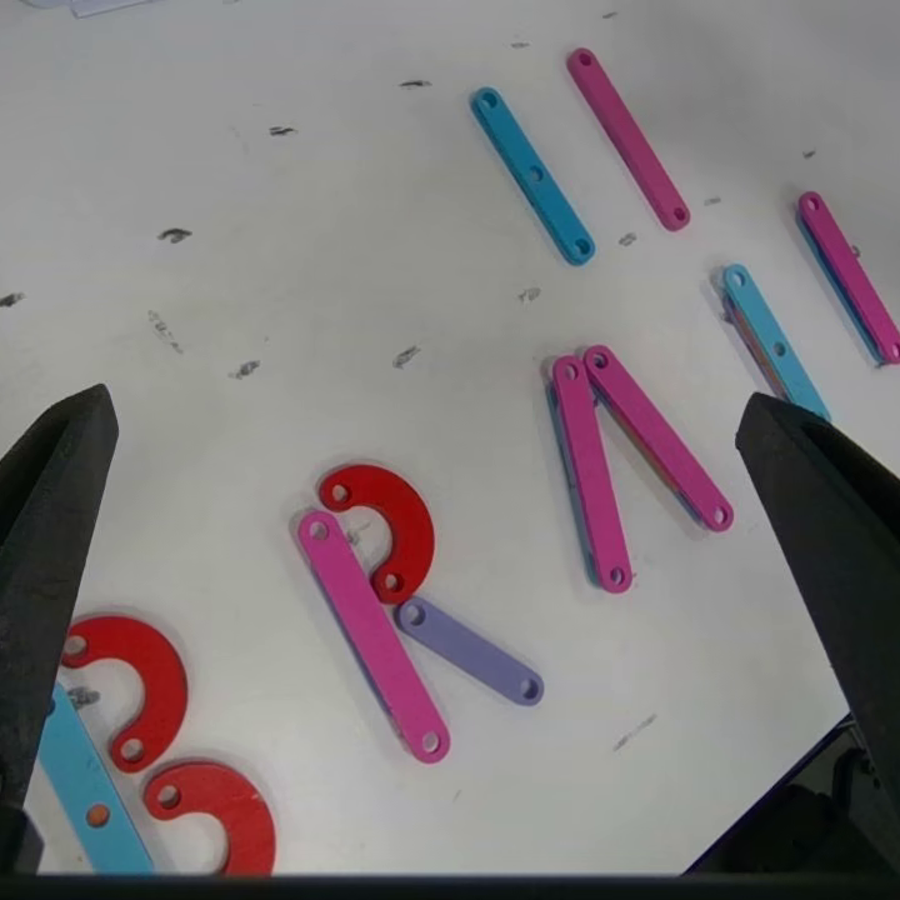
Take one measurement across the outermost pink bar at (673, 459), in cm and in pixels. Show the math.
True span ≈ 13.1 cm
Edge pixels: (587, 350), (728, 529)
Span in pixels = sqrt((728 - 587)^2 + (529 - 350)^2) = 228 px
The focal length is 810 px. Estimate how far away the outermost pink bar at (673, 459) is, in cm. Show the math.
Distance = focal length * true span / span in pixels = 810 * 13.1 / 228 = 46.5 cm
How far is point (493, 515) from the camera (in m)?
0.425
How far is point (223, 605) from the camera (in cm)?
37.2
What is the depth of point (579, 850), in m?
0.404
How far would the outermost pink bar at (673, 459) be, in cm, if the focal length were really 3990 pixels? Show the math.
Distance = focal length * true span / span in pixels = 3990 * 13.1 / 228 = 229.2 cm
